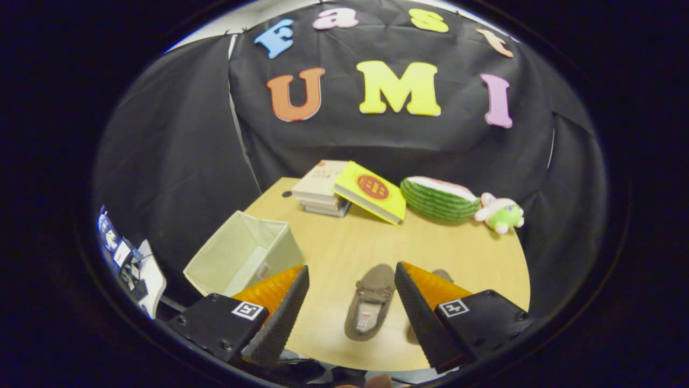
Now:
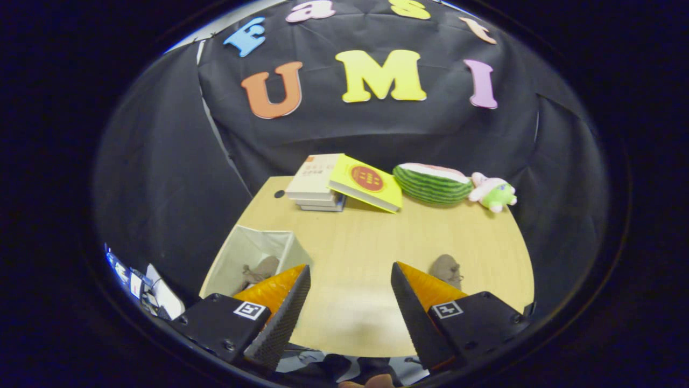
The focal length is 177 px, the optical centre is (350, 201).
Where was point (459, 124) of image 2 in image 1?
[472, 142]
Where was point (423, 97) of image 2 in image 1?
[437, 112]
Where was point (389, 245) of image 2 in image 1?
[386, 255]
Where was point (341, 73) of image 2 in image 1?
[360, 83]
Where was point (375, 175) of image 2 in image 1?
[381, 185]
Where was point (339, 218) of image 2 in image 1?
[340, 223]
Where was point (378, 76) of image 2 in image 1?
[395, 88]
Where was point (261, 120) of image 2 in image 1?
[281, 122]
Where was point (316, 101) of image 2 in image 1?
[334, 108]
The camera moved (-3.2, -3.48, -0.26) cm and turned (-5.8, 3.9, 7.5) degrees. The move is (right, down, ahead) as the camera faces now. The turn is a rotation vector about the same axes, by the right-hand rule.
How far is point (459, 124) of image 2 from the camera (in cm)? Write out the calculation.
Same point in image 1: (472, 142)
Lens distortion: too large to triangulate
Depth ≈ 60.5 cm
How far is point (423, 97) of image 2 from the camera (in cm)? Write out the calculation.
Same point in image 1: (437, 112)
Lens distortion: too large to triangulate
Depth ≈ 55.9 cm
